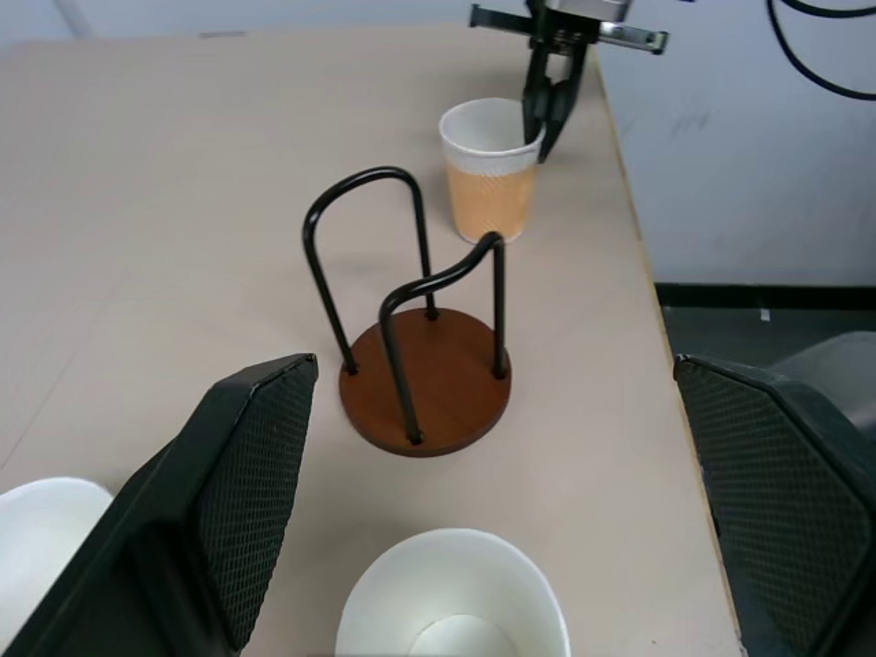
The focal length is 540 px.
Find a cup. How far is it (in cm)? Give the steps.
Pixel: (490, 163)
Edges: (448, 170), (534, 170)
Size in pixels = 534 - 448 = 86 px
Real size ≈ 5.7 cm
Depth = focal length × real size / size in pixels = 540 × 5.7 / 86 = 35.8 cm
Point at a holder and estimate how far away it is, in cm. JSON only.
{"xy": [440, 363], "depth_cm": 31.6}
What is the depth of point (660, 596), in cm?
23.9
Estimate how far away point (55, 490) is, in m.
0.225
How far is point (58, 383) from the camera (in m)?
0.345
